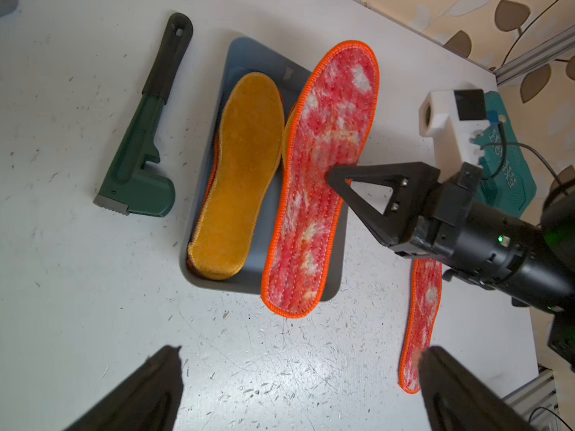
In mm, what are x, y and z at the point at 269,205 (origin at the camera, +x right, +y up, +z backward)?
(-22, 12, -324)

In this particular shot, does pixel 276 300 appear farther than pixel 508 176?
No

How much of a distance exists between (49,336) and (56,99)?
203mm

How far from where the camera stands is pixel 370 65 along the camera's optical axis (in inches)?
9.33

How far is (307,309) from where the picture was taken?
233 mm

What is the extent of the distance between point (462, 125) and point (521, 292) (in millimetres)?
132

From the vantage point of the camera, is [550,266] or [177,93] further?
[177,93]

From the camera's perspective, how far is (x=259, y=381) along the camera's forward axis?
29.3 centimetres

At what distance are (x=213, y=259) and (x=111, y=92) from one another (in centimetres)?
19.3

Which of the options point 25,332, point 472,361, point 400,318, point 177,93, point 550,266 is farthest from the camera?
point 472,361

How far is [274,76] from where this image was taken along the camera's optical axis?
1.118ft

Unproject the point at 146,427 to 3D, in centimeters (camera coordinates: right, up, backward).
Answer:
(-4.3, -6.2, -8.1)

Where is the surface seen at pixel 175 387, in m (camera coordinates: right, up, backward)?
(-0.041, -0.059, -0.094)

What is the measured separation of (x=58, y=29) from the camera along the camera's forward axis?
0.262 m

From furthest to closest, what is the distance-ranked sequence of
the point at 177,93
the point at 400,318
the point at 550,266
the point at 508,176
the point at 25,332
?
1. the point at 508,176
2. the point at 400,318
3. the point at 177,93
4. the point at 25,332
5. the point at 550,266

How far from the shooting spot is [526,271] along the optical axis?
17.2 cm

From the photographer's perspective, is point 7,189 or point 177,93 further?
point 177,93

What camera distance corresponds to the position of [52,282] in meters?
0.235

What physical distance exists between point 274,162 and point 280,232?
0.124 meters

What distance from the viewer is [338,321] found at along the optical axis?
0.345 m

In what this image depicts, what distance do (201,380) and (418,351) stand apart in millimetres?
327

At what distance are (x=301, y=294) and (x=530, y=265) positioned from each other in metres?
0.176

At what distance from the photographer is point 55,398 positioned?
22.5cm
